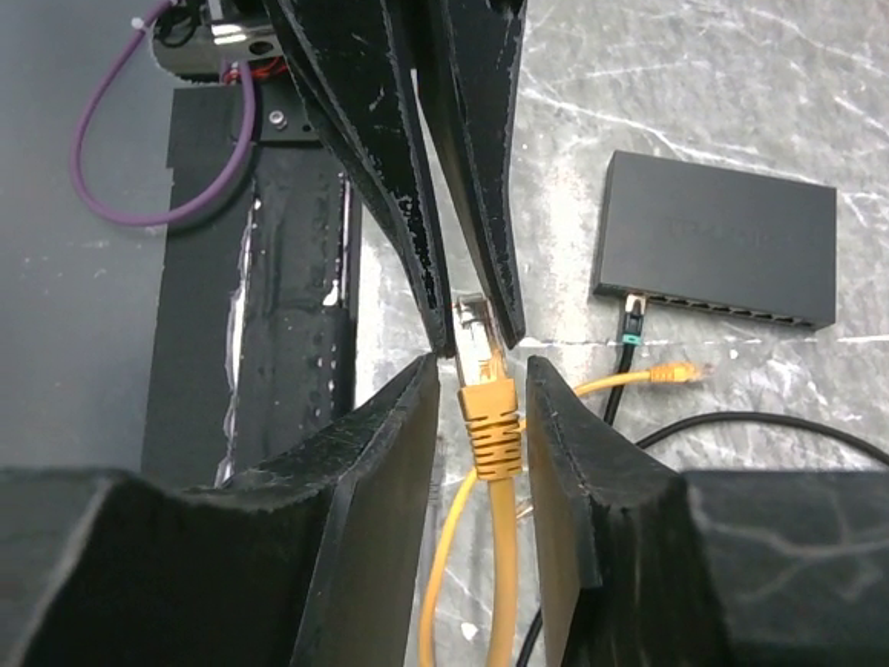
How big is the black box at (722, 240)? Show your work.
Actual size ≈ 16.0 cm
Edges: (601, 221), (834, 258)
Size in pixels = √((834 − 601)² + (258 − 221)²) = 236 px
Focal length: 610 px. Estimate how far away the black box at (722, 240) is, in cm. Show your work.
Depth = focal length × actual size ÷ size in pixels = 610 × 16.0 ÷ 236 = 41.4 cm
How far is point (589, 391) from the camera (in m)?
0.40
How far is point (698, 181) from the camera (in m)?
0.42
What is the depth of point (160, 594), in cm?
3.7
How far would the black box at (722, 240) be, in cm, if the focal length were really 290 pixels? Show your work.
Depth = focal length × actual size ÷ size in pixels = 290 × 16.0 ÷ 236 = 19.7 cm
